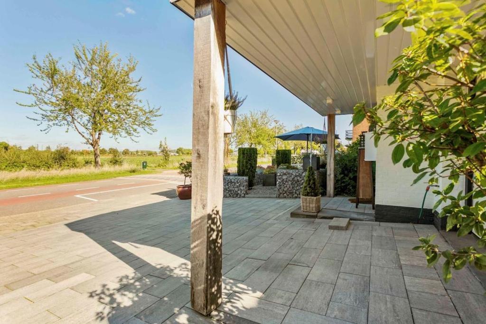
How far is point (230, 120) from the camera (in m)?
2.395
